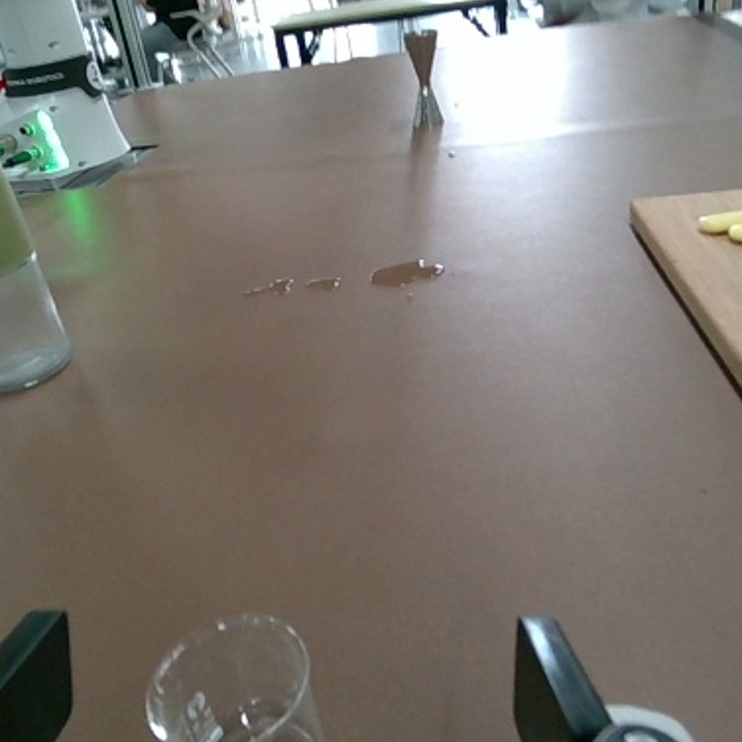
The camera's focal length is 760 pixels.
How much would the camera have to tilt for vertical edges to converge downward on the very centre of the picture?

59°

